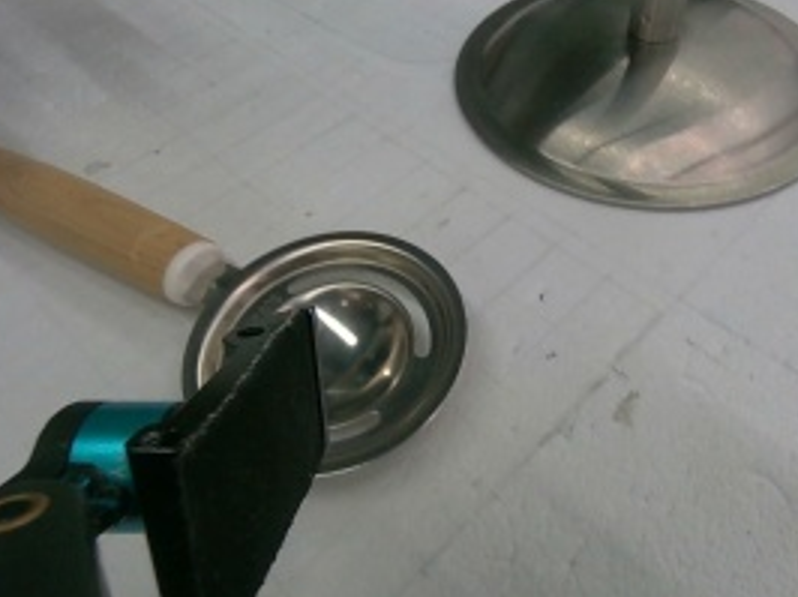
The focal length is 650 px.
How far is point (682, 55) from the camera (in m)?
0.24
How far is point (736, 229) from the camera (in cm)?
20.3
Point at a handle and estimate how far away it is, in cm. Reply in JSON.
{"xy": [79, 217], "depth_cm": 18.6}
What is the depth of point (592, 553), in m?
0.14
